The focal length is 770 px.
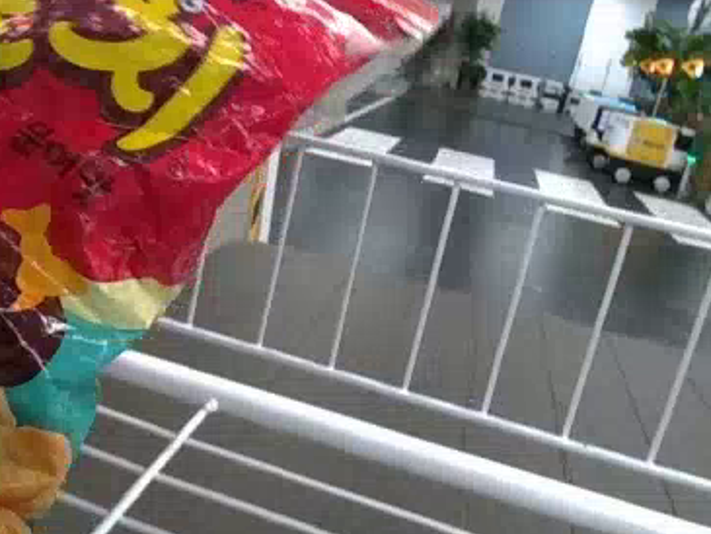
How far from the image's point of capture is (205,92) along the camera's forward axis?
7.28 inches

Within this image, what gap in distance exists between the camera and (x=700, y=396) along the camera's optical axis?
889 mm

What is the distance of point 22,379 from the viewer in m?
0.171

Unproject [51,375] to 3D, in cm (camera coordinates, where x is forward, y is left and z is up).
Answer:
(17.3, 7.1, -2.5)

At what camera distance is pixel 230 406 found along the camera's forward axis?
27.4 centimetres

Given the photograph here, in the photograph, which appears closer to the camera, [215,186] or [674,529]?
[215,186]

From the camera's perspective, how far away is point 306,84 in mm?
191

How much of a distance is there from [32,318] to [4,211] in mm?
26

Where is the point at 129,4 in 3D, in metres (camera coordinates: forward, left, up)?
(0.180, 0.055, 0.064)

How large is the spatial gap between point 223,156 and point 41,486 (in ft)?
0.290

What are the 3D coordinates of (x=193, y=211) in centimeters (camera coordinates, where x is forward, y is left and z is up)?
(18.7, 4.0, 1.4)

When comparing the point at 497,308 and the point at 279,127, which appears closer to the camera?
the point at 279,127

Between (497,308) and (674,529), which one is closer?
(674,529)

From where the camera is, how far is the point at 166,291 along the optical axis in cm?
19.1

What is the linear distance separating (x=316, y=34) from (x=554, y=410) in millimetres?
641

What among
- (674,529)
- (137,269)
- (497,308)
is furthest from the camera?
(497,308)

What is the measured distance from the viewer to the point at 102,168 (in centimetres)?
17.8

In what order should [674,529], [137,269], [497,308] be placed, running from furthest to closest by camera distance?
[497,308], [674,529], [137,269]

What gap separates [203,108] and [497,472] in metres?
0.161

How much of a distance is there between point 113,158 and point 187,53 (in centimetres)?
3.2

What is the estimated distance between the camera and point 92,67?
0.582 ft

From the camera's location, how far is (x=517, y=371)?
83.7cm
